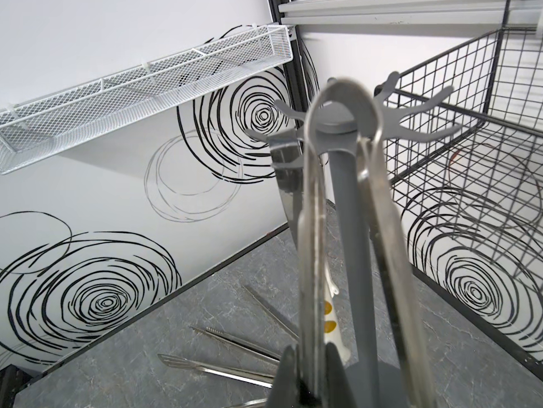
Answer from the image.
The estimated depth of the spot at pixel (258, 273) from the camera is 617 mm.
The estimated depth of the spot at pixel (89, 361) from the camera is 582 mm.
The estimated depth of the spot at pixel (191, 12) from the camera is 497 mm.
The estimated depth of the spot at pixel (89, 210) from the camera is 570 mm.
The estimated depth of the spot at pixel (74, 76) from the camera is 471 mm.
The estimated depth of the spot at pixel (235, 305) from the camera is 574 mm.
